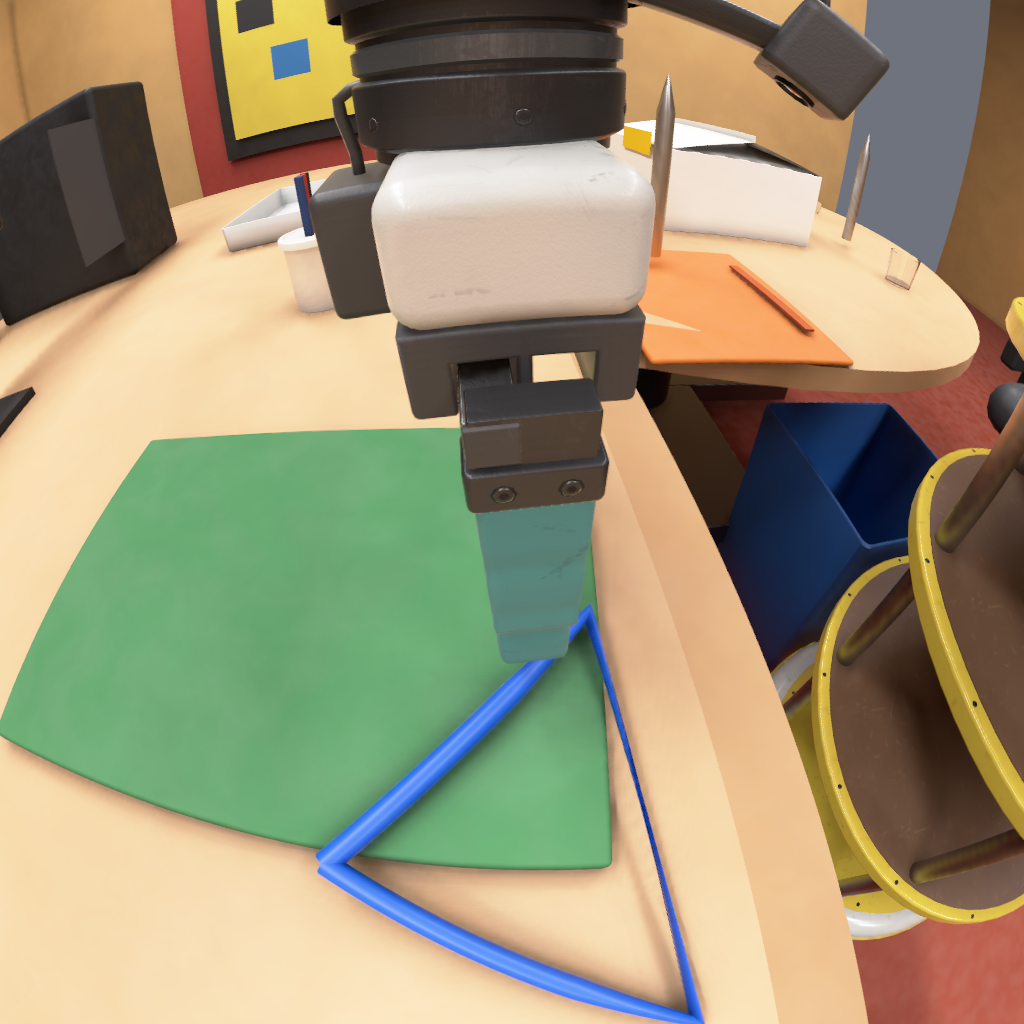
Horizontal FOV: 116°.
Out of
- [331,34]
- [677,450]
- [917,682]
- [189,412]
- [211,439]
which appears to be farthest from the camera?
[331,34]

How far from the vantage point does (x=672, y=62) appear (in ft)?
5.694

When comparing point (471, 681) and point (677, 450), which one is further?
point (677, 450)

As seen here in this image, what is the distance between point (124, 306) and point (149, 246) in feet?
0.972

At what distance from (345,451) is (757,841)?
30.6 cm

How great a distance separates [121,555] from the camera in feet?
0.817

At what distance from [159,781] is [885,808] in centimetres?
66.3

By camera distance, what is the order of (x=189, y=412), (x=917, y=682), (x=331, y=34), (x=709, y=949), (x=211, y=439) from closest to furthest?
(x=709, y=949)
(x=211, y=439)
(x=189, y=412)
(x=917, y=682)
(x=331, y=34)

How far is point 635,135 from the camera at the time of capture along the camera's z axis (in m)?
0.827

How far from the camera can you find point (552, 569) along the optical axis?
12.2 centimetres

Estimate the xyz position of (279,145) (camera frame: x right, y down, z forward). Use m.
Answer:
(-1.124, -1.771, 1.825)

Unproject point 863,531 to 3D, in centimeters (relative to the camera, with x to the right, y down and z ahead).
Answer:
(87.9, 4.9, 106.0)

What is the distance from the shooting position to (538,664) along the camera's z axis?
19.7 centimetres

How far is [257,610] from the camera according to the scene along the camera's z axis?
0.743 feet

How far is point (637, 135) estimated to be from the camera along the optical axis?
2.681 feet

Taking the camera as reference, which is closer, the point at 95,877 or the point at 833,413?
the point at 95,877

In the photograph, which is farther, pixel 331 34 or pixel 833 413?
pixel 331 34

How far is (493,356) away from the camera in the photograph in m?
0.091

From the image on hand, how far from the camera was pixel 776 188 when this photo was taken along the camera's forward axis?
0.769 metres

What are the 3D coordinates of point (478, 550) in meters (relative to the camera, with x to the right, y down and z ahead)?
(-0.017, 0.019, 0.252)

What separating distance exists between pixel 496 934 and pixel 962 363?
0.948 meters

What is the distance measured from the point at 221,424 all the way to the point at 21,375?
550mm

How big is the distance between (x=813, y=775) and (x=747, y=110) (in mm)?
2972
